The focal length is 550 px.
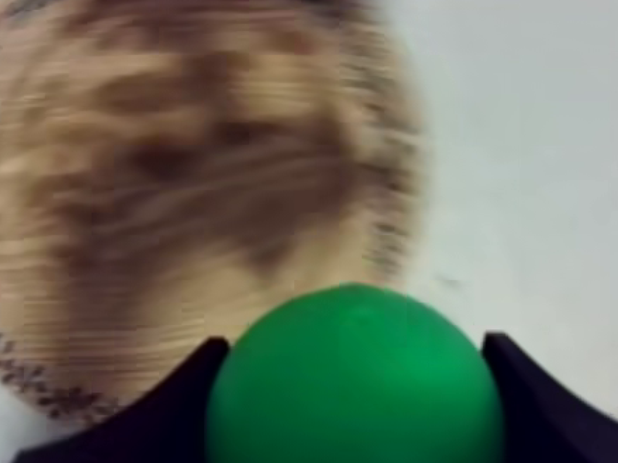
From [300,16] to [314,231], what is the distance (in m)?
0.12

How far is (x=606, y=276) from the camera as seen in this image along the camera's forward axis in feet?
1.25

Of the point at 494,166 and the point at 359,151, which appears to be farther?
the point at 494,166

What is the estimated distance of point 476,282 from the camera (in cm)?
35.3

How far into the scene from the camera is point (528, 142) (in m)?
0.35

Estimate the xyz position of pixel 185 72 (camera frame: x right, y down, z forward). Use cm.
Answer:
(-7.0, -8.8, 29.2)

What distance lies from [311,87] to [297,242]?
89 millimetres

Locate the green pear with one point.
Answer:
(356, 394)

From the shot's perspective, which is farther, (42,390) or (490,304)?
(490,304)

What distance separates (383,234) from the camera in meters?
0.32

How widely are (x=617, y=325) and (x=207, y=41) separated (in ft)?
1.22

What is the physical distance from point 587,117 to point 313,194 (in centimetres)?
21.1

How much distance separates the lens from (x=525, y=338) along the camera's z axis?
14.57 inches

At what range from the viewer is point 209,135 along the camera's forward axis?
300 mm

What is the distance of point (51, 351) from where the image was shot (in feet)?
0.95

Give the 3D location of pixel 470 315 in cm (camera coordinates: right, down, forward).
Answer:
(10.9, 5.7, 35.6)

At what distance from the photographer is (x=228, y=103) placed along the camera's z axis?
0.982ft

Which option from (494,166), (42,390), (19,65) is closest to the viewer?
(19,65)
